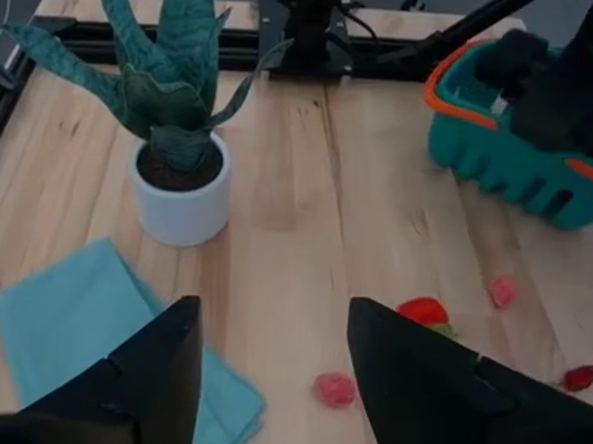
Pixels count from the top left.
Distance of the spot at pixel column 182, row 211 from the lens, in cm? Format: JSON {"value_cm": 42.3}
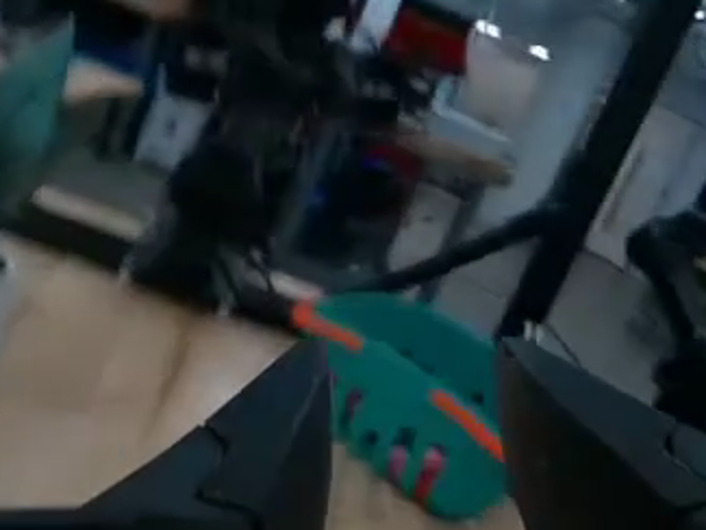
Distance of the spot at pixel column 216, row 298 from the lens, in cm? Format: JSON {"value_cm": 73.6}
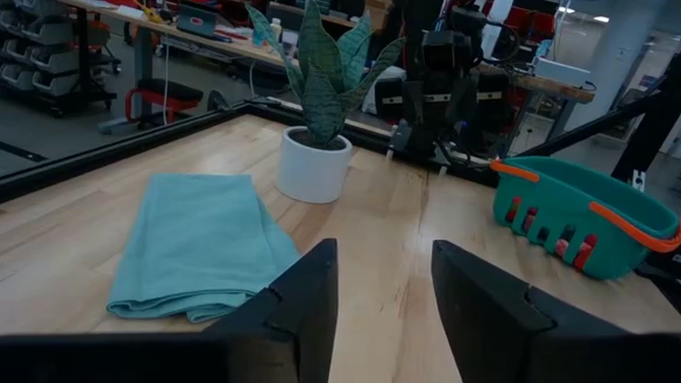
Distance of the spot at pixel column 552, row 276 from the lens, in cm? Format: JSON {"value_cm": 46.6}
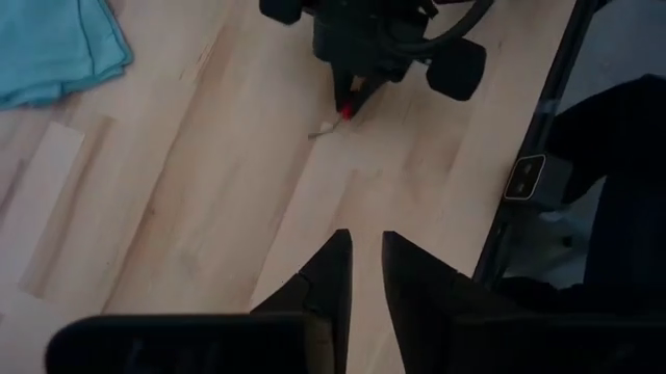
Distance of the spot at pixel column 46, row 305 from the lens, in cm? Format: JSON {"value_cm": 34.5}
